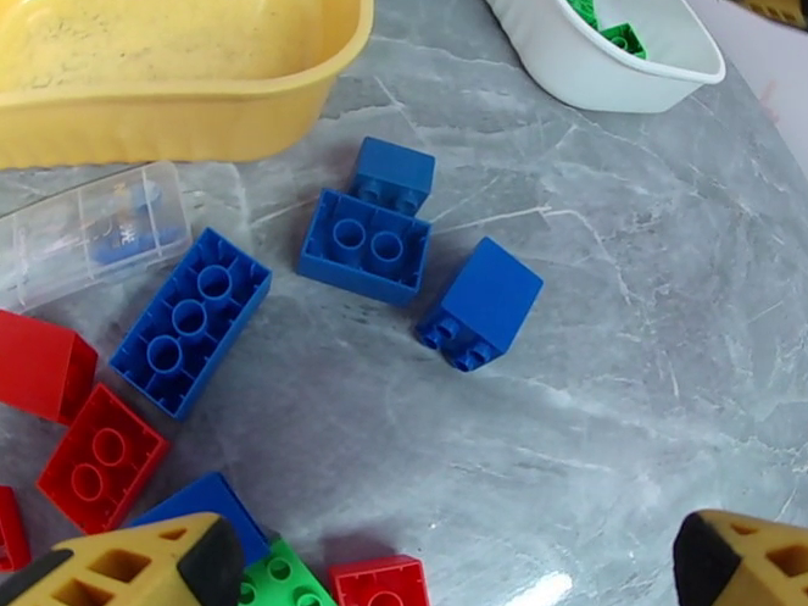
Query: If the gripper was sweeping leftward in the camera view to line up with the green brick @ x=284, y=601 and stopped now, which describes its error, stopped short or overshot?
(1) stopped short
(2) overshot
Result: 1
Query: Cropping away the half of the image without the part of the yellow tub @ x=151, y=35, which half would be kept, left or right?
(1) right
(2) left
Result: 2
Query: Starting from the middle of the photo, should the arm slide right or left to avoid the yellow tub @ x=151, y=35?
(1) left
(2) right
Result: 2
